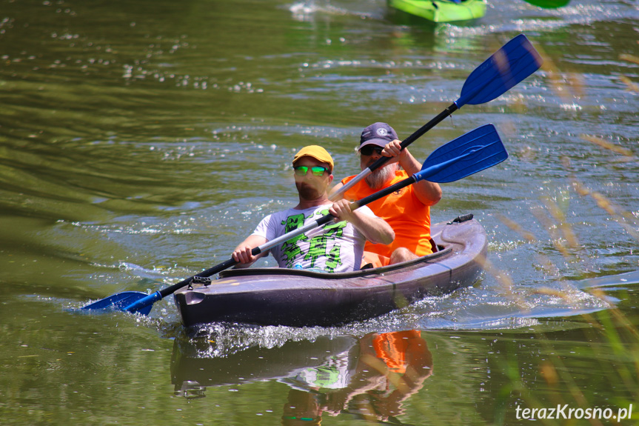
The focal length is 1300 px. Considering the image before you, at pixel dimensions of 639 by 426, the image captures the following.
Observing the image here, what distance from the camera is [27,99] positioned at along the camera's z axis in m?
19.6

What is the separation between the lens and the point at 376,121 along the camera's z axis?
18437mm

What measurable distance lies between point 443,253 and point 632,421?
414 centimetres

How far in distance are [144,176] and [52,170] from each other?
40.2 inches

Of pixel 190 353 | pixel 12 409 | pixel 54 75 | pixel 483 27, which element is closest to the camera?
pixel 12 409

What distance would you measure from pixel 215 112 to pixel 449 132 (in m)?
3.93

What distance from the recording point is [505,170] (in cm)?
1535

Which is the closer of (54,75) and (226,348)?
(226,348)

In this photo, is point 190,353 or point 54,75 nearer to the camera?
point 190,353

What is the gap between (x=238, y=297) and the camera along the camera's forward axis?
7.20 metres

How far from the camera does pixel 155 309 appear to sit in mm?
8906

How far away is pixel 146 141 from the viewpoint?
16.9 m

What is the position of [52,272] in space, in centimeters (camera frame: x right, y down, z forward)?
(-205, 45, 1000)

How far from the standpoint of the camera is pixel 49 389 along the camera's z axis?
6.22m

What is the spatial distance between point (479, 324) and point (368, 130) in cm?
166

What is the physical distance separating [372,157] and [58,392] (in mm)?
3366

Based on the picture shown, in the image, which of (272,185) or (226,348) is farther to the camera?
(272,185)

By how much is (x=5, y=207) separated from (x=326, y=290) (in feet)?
18.8

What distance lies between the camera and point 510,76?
358 inches

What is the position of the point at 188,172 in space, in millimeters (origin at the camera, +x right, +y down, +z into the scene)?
(-1519, -472, 15086)

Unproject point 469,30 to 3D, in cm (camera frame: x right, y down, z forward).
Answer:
(364, -444, 3172)

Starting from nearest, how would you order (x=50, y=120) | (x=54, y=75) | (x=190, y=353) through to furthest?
(x=190, y=353), (x=50, y=120), (x=54, y=75)

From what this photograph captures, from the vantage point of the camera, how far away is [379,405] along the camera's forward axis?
5844 mm
